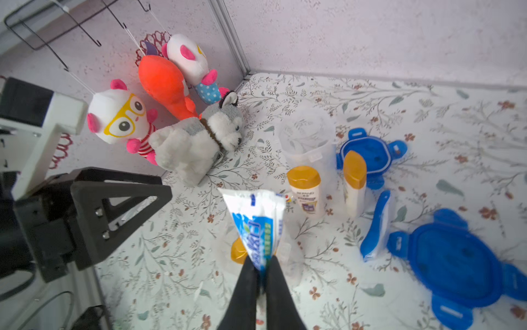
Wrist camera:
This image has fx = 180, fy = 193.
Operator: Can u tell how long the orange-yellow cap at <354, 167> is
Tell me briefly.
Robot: That's around 4.2 cm.
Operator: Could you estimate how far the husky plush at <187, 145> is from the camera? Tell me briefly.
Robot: About 41.4 cm.
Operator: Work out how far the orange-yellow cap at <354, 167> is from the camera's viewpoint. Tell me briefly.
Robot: 21.8 cm or so.
